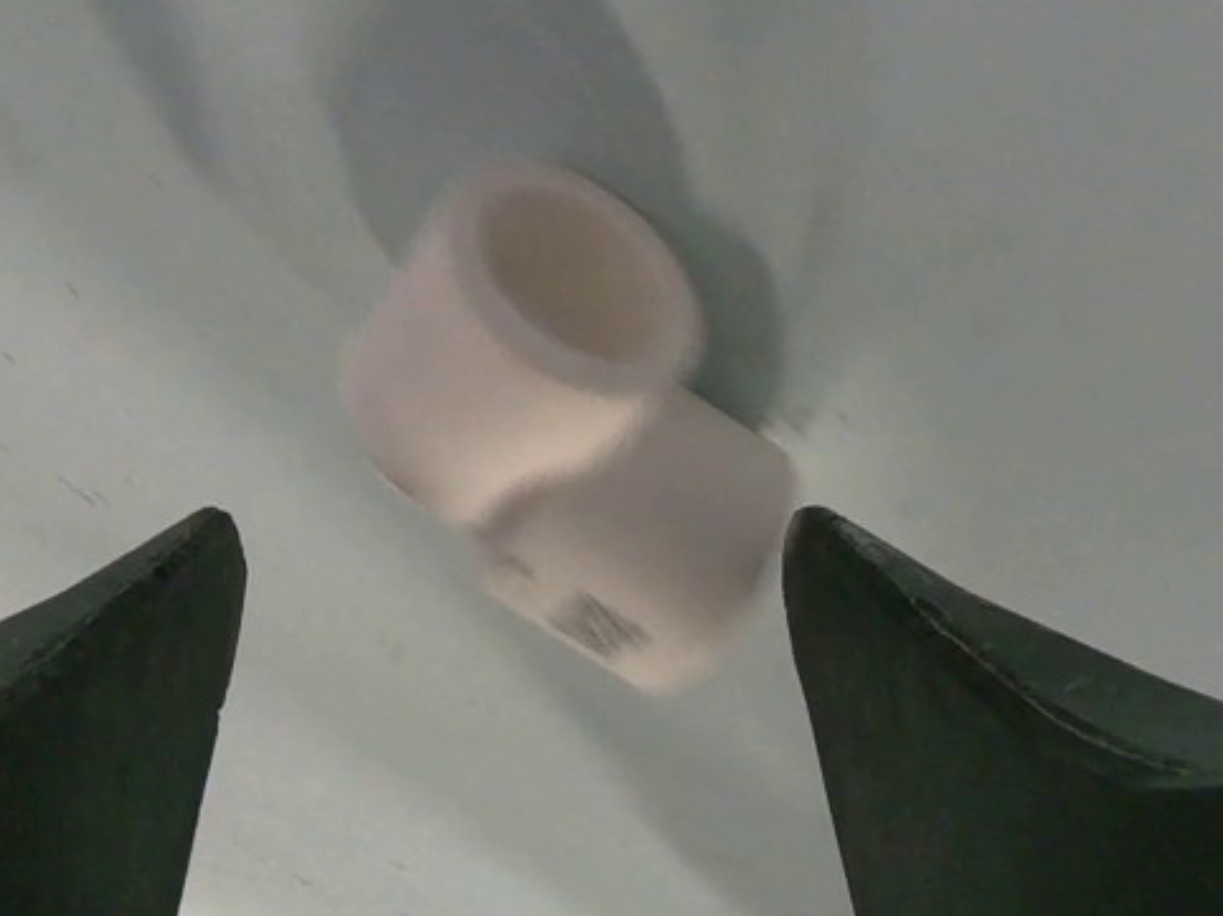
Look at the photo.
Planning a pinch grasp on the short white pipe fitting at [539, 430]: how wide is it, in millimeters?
38 millimeters

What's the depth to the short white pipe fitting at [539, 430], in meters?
0.122 meters

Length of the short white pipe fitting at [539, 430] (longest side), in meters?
0.060 meters

